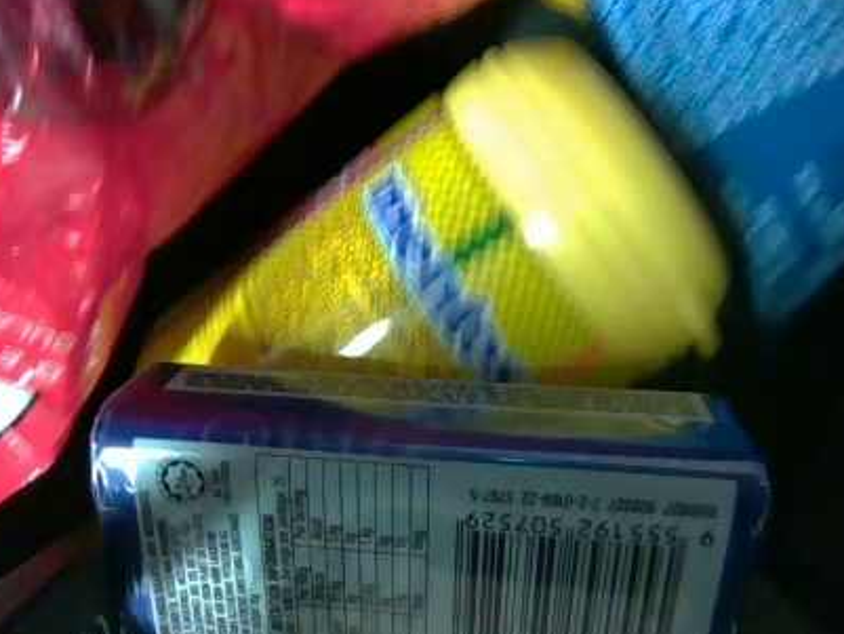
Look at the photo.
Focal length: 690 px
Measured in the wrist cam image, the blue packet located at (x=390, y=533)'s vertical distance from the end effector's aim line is 1.8cm up.
